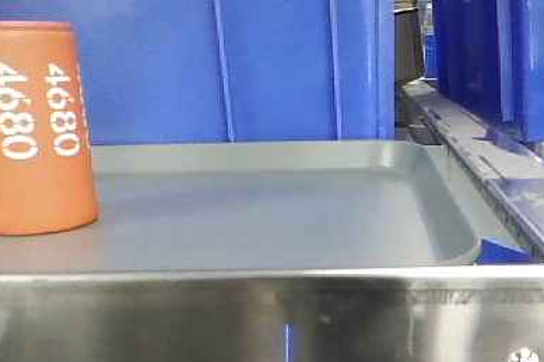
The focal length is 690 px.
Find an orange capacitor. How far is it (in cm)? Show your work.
Location: (23, 126)
Edges: (8, 21), (37, 234)
Apparent size = sqrt((37 - 8)^2 + (234 - 21)^2) = 215 px
Real size ≈ 8.3 cm
Depth = focal length * real size / apparent size = 690 * 8.3 / 215 = 26.6 cm
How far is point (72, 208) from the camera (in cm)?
29.0
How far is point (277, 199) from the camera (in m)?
0.350
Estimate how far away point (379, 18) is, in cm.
41.5
